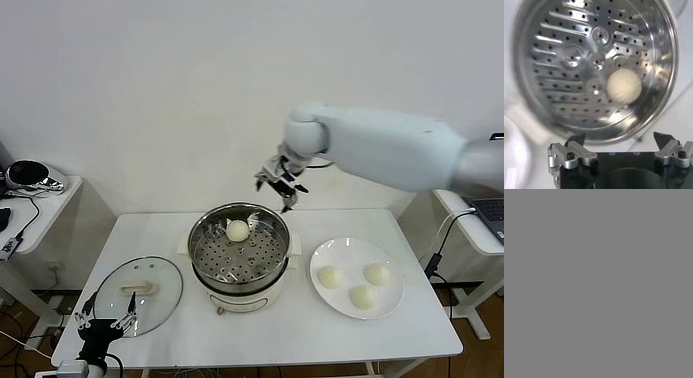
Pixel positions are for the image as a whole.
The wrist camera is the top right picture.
the baozi @ <624, 85> breadth (centimeters): 6.9
the steamer @ <540, 67> depth (from camera) (centimeters): 30.8
viewer distance to the baozi @ <624, 85> (centimeters): 32.5
